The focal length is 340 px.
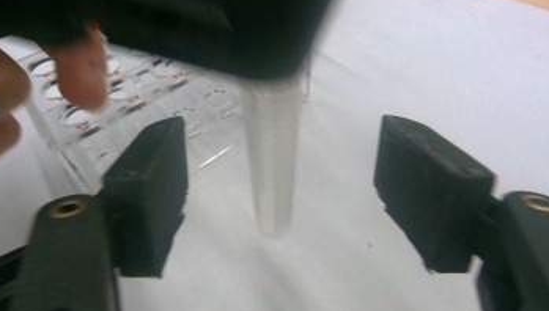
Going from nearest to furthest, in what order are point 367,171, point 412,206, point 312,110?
point 412,206 < point 367,171 < point 312,110

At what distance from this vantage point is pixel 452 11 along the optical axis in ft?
1.023

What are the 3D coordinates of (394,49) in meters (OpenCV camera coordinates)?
(0.097, -0.087, 0.281)

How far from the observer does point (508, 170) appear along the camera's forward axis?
0.205 meters

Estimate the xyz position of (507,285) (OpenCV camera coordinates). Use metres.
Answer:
(0.043, 0.024, 0.067)

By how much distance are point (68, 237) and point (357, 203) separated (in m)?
0.159

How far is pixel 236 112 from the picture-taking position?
0.710 ft

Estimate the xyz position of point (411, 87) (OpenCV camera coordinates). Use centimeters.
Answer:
(10.0, -5.0, 25.3)

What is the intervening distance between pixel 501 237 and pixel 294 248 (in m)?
0.120

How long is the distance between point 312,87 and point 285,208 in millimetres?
105

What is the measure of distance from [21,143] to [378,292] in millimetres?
250

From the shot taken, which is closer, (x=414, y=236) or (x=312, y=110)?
(x=414, y=236)

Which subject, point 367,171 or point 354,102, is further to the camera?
point 354,102

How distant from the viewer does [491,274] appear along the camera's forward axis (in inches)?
2.82

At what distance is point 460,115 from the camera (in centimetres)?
23.3

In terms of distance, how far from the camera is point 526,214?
6.8 centimetres

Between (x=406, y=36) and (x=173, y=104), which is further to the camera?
(x=406, y=36)

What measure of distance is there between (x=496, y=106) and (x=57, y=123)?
264 millimetres

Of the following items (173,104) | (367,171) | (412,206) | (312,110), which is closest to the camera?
(412,206)

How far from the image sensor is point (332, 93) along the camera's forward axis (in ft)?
0.826

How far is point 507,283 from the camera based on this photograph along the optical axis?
67 mm

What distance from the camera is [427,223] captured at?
83 mm
